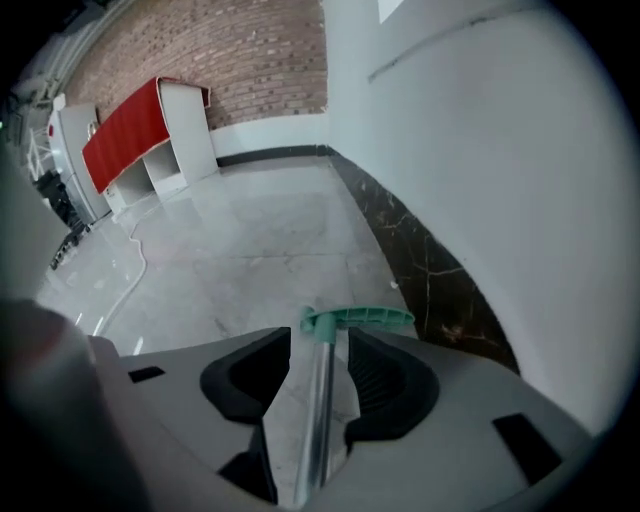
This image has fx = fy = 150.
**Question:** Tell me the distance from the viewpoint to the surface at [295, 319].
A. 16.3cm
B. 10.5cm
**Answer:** A. 16.3cm

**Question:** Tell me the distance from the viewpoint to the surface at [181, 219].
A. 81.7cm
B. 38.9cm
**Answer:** B. 38.9cm

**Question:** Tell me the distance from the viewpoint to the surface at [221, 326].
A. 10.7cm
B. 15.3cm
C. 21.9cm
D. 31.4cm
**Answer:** B. 15.3cm

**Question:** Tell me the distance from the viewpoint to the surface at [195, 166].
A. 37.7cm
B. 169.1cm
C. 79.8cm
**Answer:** C. 79.8cm

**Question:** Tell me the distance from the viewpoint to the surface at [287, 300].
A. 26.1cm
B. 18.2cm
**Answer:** B. 18.2cm

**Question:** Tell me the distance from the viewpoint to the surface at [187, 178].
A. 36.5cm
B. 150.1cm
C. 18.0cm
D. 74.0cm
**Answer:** D. 74.0cm

